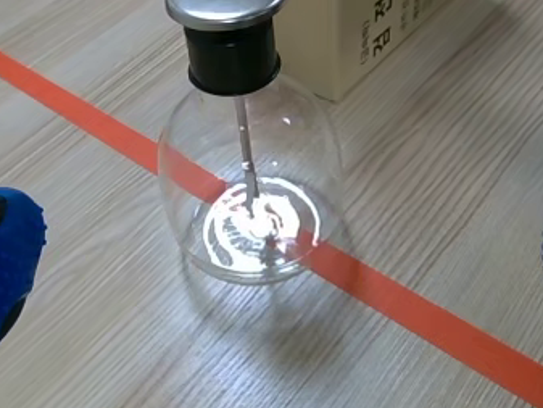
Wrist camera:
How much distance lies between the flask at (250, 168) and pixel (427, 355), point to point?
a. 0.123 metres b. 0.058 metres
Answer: a.
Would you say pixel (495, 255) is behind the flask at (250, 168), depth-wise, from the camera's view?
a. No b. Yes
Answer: b.
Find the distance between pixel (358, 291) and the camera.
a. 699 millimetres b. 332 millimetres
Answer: b.
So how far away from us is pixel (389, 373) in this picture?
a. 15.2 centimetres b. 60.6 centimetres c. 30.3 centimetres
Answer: c.
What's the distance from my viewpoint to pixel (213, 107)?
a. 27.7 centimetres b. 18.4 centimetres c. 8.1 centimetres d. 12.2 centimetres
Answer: a.
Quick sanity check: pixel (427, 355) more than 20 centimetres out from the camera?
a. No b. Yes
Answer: b.
